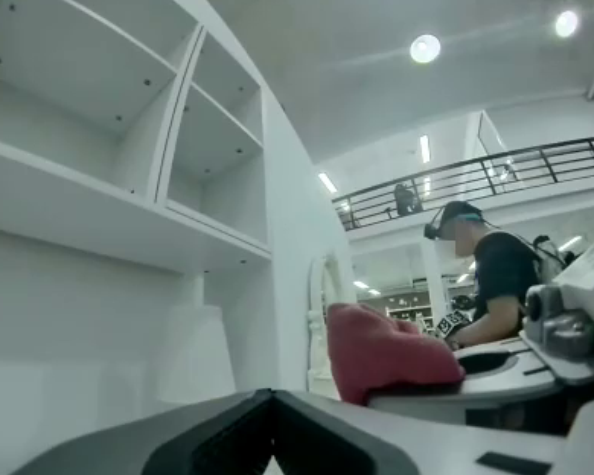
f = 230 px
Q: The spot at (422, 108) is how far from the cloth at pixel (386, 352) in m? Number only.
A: 5.875
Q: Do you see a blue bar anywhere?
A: no
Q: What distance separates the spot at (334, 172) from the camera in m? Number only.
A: 5.894
